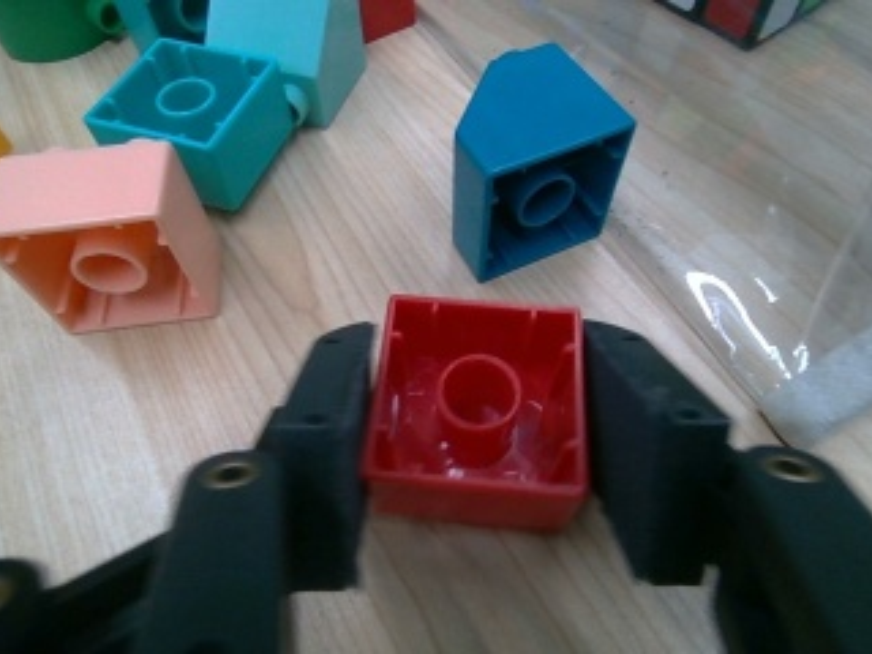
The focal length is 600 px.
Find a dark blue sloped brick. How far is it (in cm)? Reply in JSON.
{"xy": [540, 156], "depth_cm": 10.5}
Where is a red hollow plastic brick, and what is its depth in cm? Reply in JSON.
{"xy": [478, 410], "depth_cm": 9.4}
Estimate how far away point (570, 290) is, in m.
0.13
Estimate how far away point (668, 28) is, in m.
0.18
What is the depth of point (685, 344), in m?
0.12
